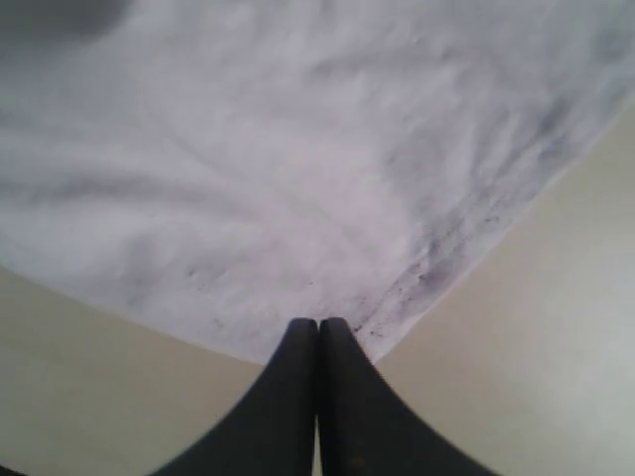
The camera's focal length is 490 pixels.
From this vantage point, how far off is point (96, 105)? around 7.7 inches
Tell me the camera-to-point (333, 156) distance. around 8.3 inches
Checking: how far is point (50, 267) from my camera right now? around 8.5 inches
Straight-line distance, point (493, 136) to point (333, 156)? around 2.8 inches
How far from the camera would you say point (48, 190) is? around 8.1 inches
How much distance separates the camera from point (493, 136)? around 8.4 inches
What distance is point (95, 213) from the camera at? around 8.3 inches
